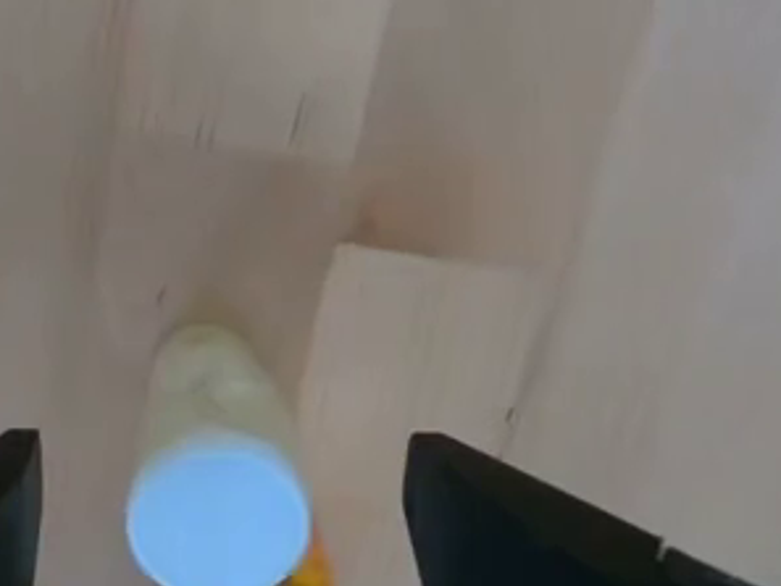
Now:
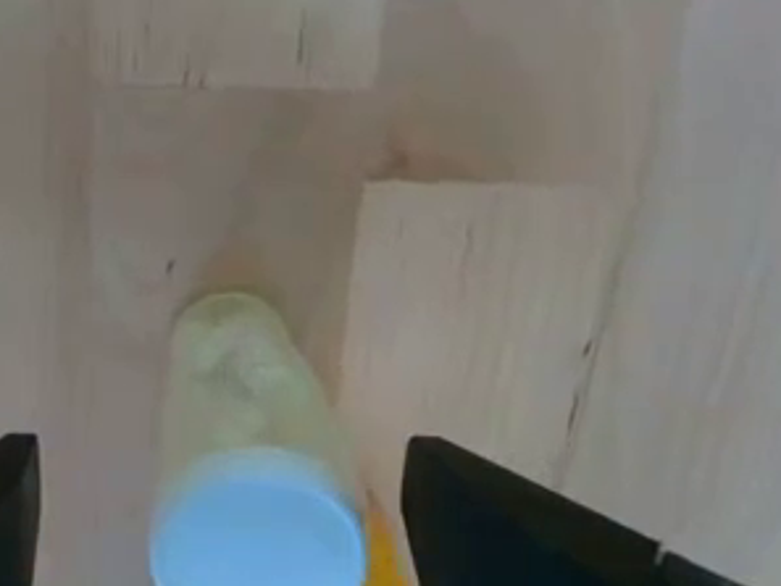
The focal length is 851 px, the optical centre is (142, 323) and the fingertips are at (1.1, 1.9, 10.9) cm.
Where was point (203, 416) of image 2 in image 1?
[179, 420]
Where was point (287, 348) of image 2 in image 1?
[257, 372]
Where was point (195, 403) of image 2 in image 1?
[173, 410]
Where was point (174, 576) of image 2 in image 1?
[147, 538]
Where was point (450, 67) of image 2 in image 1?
[417, 154]
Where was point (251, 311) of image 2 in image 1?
[226, 342]
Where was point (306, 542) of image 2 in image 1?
[263, 518]
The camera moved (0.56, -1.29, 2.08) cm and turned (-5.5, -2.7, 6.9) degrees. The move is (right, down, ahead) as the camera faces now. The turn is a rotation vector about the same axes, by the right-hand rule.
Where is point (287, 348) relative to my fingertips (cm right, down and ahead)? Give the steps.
Match in image 1: (257, 372)
Lens distortion: small
Corrected for the turn = (257, 372) rotated by (5.5, 2.7, -6.9) degrees = (298, 274)
Parallax in y = 274 - 348 = -74 px
Pixels from centre = 274 - 323 = -49 px
Depth = (focal length * move down - pixels from centre * move ahead) / parallax = (851 * (-1.29) - (-49) * 2.08) / (-74) = (-1097.79 - (-101.92)) / (-74) = -995.87 / (-74) = 13.5 cm
Right of the camera = (x - centre x) * depth / focal length = (287 - 142) * 13.5 / 851 = 2.3 cm
Down from the camera = (y - centre y) * depth / focal length = (348 - 323) * 13.5 / 851 = 0.4 cm
Offset = (right, down, depth) - fingertips = (2.3, 0.4, 13.5) - (1.1, 1.9, 10.9) = (1.2, -1.5, 2.6) cm
Is that point where the fingertips would close? no
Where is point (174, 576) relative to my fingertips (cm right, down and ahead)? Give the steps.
Match in image 1: (147, 538)
Lens distortion: small
Corrected for the turn = (147, 538) rotated by (5.5, 2.7, -6.9) degrees = (207, 449)
Parallax in y = 449 - 576 = -127 px
Pixels from centre = 449 - 323 = 126 px
Depth = (focal length * move down - pixels from centre * move ahead) / parallax = (851 * (-1.29) - 126 * 2.08) / (-127) = (-1097.79 - 262.08) / (-127) = -1359.87 / (-127) = 10.7 cm
Right of the camera = (x - centre x) * depth / focal length = (174 - 142) * 10.7 / 851 = 0.4 cm
Down from the camera = (y - centre y) * depth / focal length = (576 - 323) * 10.7 / 851 = 3.2 cm
Offset = (right, down, depth) - fingertips = (0.4, 3.2, 10.7) - (1.1, 1.9, 10.9) = (-0.7, 1.3, -0.2) cm
Is that point where the fingertips would close? maybe
